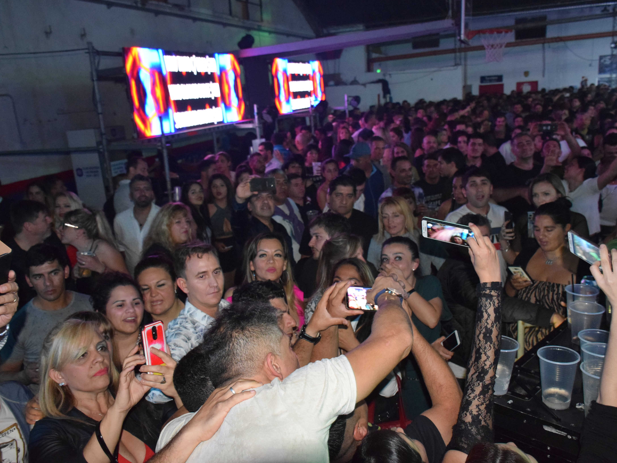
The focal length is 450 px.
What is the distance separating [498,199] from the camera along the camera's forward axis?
4.68 meters

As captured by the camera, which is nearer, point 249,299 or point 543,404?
point 543,404

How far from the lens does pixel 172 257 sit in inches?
130

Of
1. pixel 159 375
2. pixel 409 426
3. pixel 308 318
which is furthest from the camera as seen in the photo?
pixel 308 318

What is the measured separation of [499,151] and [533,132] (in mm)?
765

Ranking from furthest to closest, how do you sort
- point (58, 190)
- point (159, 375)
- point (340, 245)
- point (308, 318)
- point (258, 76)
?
1. point (258, 76)
2. point (58, 190)
3. point (340, 245)
4. point (308, 318)
5. point (159, 375)

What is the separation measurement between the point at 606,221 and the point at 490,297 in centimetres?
396

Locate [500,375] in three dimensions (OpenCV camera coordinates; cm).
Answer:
(72, 54, 170)

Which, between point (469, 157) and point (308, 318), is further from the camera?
point (469, 157)

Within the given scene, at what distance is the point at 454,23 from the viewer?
29.1 feet

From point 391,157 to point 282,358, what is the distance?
5.28 m

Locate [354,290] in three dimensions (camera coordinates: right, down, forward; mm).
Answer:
(180, 229, 1766)

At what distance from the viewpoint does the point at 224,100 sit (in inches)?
320

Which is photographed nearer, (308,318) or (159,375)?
(159,375)

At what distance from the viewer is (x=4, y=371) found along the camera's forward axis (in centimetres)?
256

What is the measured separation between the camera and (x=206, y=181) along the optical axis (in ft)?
18.4

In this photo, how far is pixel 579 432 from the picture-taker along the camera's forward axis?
1431 millimetres

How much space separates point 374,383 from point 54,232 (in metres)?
3.53

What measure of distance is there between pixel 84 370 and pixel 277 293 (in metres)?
0.89

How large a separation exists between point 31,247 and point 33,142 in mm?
5255

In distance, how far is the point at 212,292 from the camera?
244 centimetres

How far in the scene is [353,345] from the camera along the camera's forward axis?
2.14 meters

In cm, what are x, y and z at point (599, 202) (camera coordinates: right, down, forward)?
(320, -32, 498)
